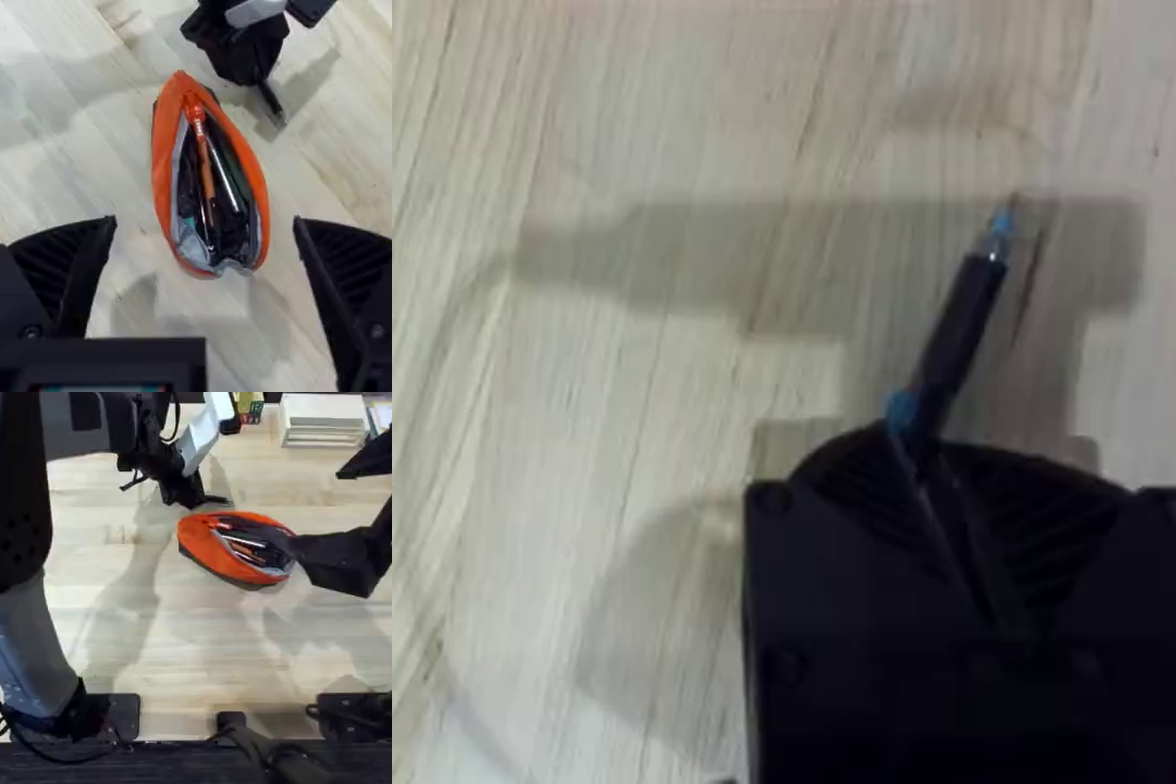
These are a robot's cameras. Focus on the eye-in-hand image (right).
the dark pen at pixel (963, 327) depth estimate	0.21 m.
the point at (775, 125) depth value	0.21 m.
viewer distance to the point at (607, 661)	0.22 m.
